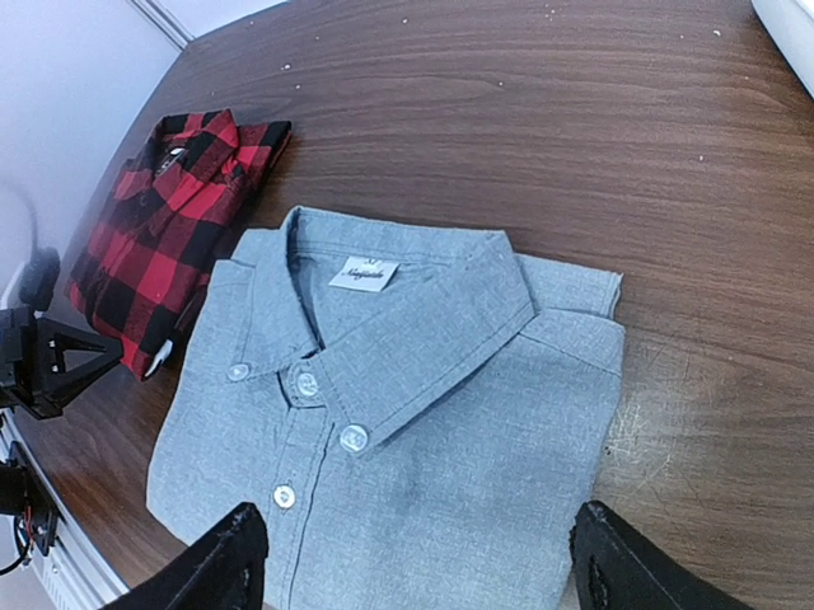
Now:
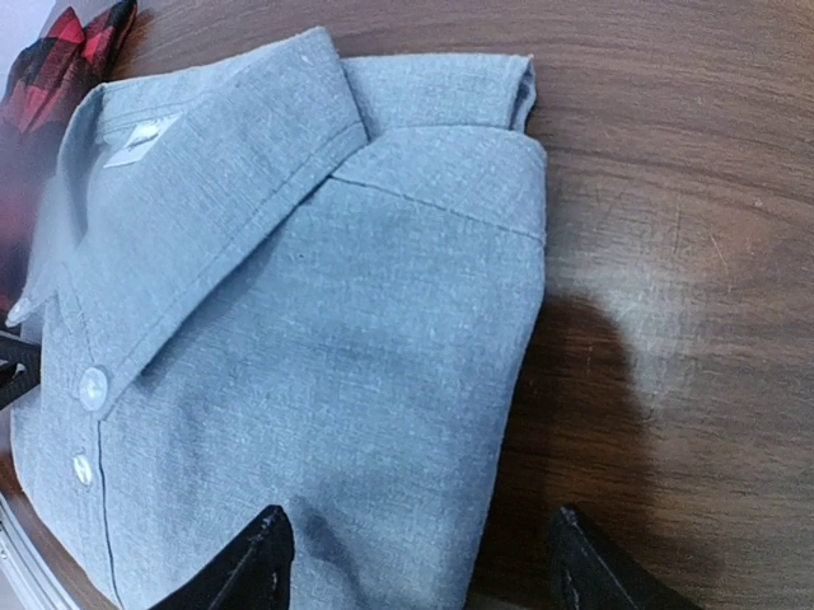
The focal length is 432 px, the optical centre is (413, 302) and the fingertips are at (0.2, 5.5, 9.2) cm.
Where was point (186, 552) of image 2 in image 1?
[393, 547]
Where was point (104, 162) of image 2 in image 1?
[323, 278]
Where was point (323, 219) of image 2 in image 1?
[516, 356]
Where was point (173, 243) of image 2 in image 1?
[421, 356]
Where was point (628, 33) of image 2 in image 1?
[673, 256]
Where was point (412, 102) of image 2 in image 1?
[558, 294]
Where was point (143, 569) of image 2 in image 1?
[341, 566]
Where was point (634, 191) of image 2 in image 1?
[665, 351]
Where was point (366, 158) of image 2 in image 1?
[537, 325]
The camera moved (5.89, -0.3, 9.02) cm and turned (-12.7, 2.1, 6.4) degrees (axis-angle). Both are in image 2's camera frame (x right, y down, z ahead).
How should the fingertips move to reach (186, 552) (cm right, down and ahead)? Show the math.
Match in image 1: (393, 547)
Lens distortion: too large to triangulate
Depth ≈ 9.8 cm
Right of the camera ≈ -6.5 cm
Down from the camera ≈ 7.2 cm
From the fingertips = (right, down, depth) - fingertips = (-6.5, 7.2, 9.8) - (0.2, 5.5, 9.2) = (-6.7, 1.7, 0.6) cm
Between the fingers? no
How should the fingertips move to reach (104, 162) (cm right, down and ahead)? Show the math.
Match in image 1: (323, 278)
Lens distortion: too large to triangulate
Depth ≈ 13.2 cm
Right of the camera ≈ -12.0 cm
Down from the camera ≈ -5.5 cm
From the fingertips = (right, down, depth) - fingertips = (-12.0, -5.5, 13.2) - (0.2, 5.5, 9.2) = (-12.2, -11.0, 4.0) cm
Between the fingers? no
